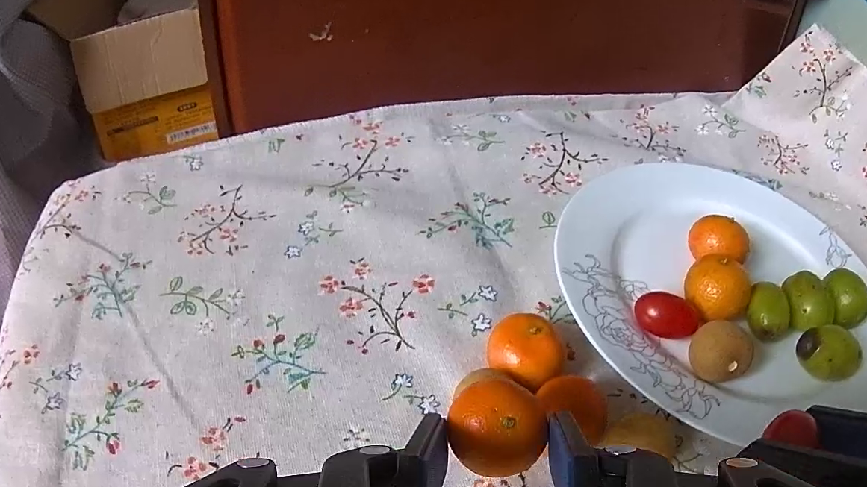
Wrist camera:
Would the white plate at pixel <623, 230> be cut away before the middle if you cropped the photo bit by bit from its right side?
yes
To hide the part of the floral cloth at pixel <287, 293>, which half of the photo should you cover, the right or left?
left
